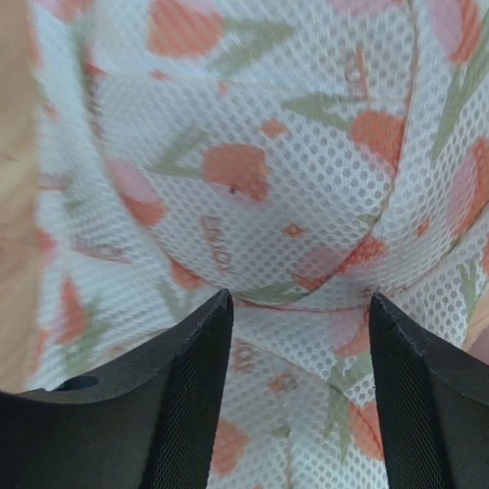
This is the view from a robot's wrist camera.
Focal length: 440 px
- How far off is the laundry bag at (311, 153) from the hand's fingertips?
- approx. 2.1 in
